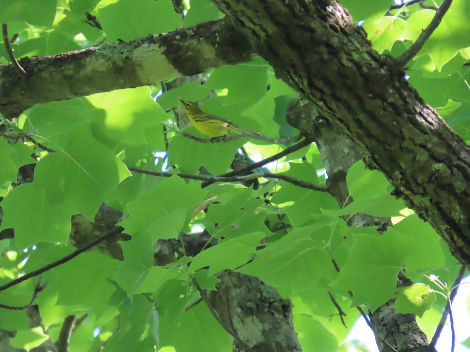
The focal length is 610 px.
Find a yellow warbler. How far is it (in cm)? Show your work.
Pixel: (210, 122)
Endpoints: (179, 100), (258, 135)
Span in the image = √((258 − 179)² + (135 − 100)²) = 86 px
True span ≈ 13.6 cm
Depth = focal length × true span / span in the image = 610 × 13.6 / 86 = 96.5 cm
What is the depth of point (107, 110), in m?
0.740
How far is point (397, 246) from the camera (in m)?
0.626
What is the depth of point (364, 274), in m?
0.632
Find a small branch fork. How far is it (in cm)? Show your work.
Pixel: (235, 178)
Endpoints: (127, 167), (327, 187)
Span in the image = √((327 − 127)² + (187 − 167)²) = 201 px
True span ≈ 25.8 cm
Depth = focal length × true span / span in the image = 610 × 25.8 / 201 = 78.3 cm
